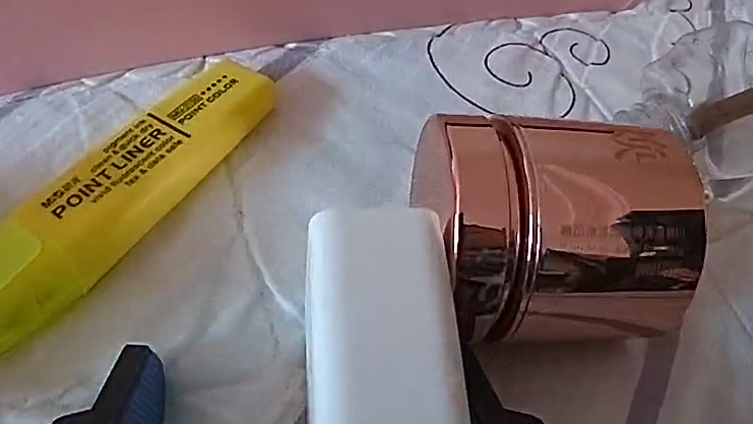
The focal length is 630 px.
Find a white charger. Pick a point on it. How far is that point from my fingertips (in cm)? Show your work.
Where the fingertips would meet: pixel (290, 361), depth ~ 13.1 cm
White charger: pixel (386, 402), depth ~ 8.3 cm
Forward = object depth - fingertip depth = 8.3 - 13.1 = -4.8 cm
Right of the fingertips ~ 1.3 cm
Down from the fingertips ~ -0.6 cm
Distance = sqrt(forward**2 + right**2 + down**2) = sqrt((-4.8)**2 + 1.3**2 + (-0.6)**2) = 5.0 cm
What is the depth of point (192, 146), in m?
0.147
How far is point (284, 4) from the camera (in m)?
0.180
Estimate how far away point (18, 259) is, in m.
0.123
